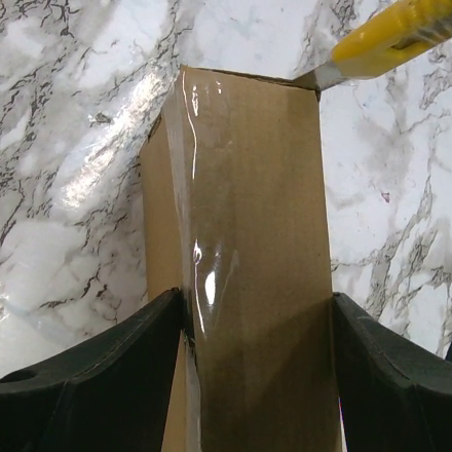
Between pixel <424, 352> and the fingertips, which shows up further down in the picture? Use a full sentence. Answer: In the picture, pixel <424, 352> appears further down.
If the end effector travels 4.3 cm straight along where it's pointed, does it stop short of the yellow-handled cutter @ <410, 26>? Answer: no
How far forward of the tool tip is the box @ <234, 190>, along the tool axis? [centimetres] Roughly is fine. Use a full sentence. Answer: Counting only the direction the gripper points, the box @ <234, 190> is ahead of the jaw tips by 1 cm.
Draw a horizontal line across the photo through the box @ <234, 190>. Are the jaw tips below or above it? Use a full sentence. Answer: In the photo, the jaw tips are below the box @ <234, 190>.
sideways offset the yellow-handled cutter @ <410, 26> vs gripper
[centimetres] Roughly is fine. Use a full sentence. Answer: With respect to the gripper tips, the lateral displacement of the yellow-handled cutter @ <410, 26> is 4 cm to the right.
